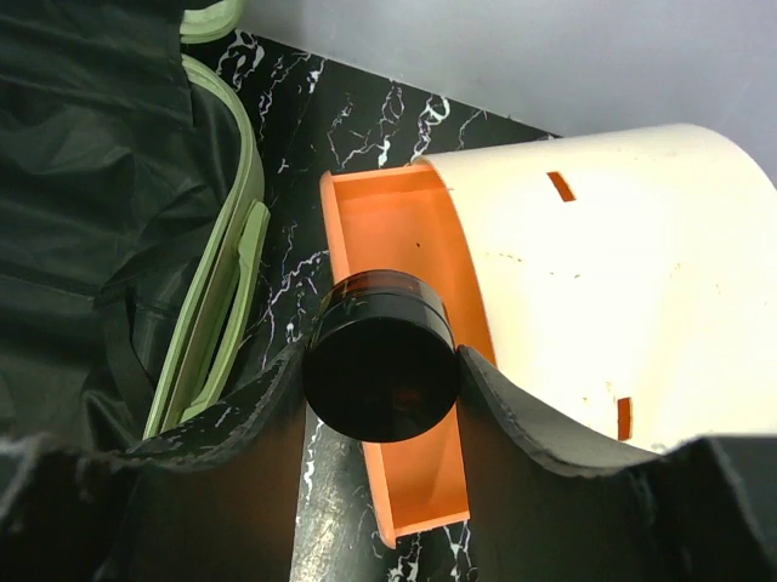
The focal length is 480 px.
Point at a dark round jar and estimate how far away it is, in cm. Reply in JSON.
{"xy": [380, 370], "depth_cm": 13.1}
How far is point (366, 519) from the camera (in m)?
0.426
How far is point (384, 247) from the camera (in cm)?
28.5
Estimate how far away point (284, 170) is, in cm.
47.9
